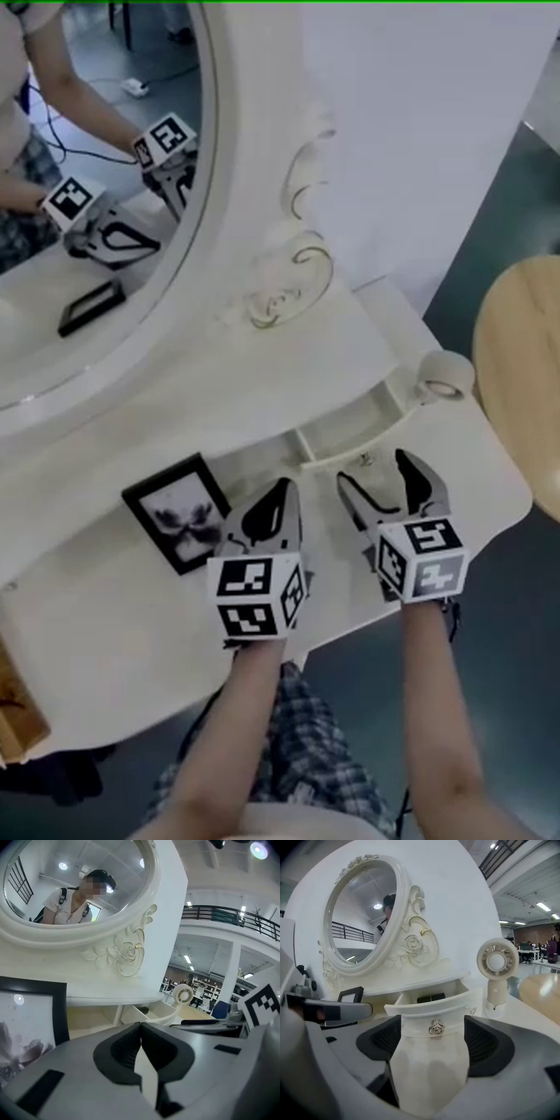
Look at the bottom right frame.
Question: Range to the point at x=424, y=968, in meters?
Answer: Roughly 0.290 m.

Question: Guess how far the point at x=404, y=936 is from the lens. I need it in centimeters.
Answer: Roughly 26.5 cm.

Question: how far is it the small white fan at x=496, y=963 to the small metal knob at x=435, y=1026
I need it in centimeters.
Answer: Roughly 15.0 cm.

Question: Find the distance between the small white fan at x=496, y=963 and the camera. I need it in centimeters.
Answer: Roughly 9.6 cm.

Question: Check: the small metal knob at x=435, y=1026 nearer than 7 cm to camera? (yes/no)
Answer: No.

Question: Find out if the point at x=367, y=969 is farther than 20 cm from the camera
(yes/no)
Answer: Yes.

